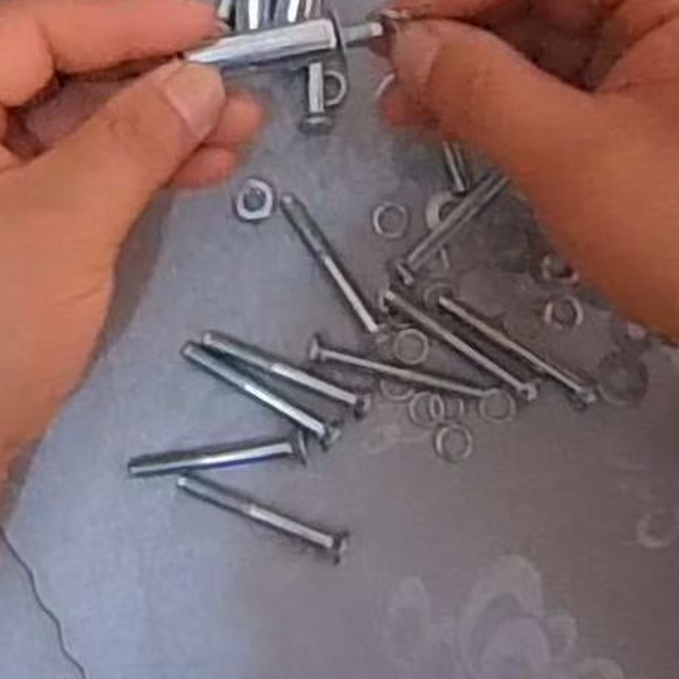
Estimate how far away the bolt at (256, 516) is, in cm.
33.9
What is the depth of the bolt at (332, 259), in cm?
34.5
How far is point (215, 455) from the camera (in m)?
0.34
